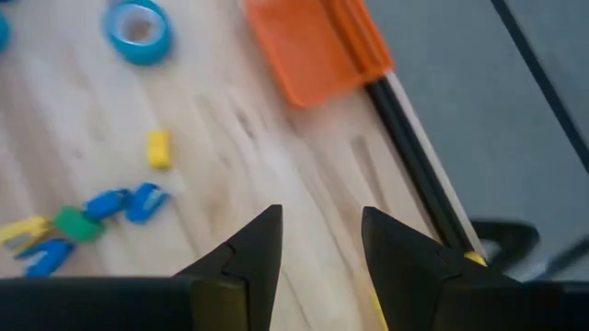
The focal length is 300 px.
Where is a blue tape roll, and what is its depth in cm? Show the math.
Location: (138, 27)
Endpoints: (114, 44), (166, 18)
Size in pixels = √((166 - 114)² + (44 - 18)²) = 58 px
Real size ≈ 5.7 cm
Depth = focal length · real size / size in pixels = 300 · 5.7 / 58 = 29.5 cm
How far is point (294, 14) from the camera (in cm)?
34.8
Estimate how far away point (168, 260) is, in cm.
28.6
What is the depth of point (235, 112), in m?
0.320
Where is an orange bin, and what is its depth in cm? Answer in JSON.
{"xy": [326, 51], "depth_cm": 34.8}
